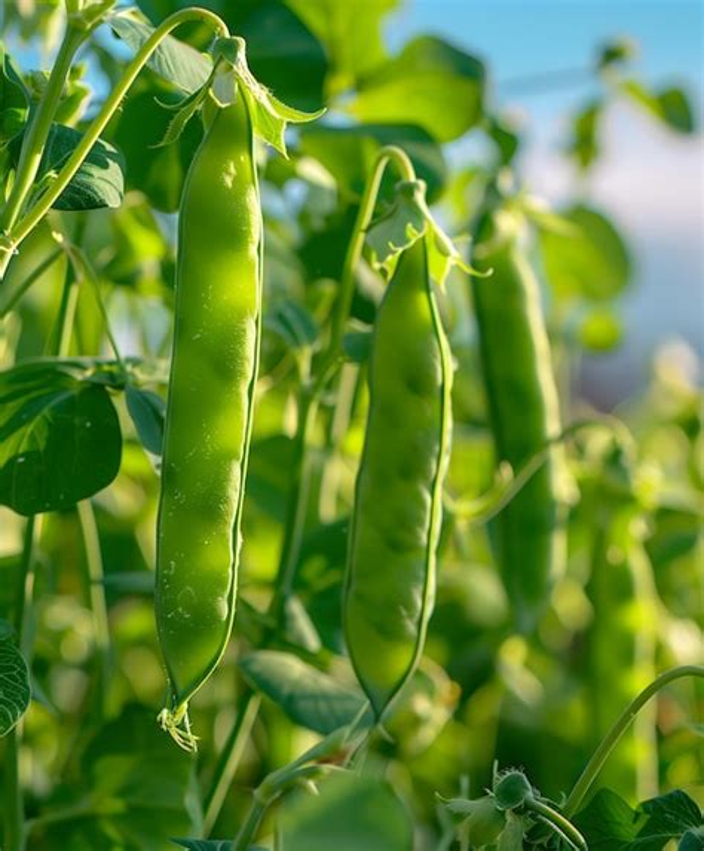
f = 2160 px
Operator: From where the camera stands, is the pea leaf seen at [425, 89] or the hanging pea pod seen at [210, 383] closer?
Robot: The hanging pea pod
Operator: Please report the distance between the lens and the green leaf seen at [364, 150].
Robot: 16.1 inches
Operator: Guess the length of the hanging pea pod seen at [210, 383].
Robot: 3.8 inches
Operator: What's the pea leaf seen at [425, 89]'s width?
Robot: 1.0 inches
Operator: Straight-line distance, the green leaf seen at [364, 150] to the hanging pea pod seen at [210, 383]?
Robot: 4.9 inches
